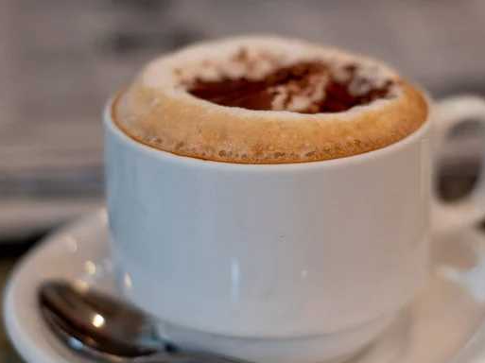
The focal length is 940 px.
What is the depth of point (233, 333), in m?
0.232
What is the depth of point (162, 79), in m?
0.248
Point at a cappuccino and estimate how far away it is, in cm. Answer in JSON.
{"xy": [269, 101], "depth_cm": 24.0}
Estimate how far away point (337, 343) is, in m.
0.242
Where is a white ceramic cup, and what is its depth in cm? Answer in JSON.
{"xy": [289, 238], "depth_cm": 22.3}
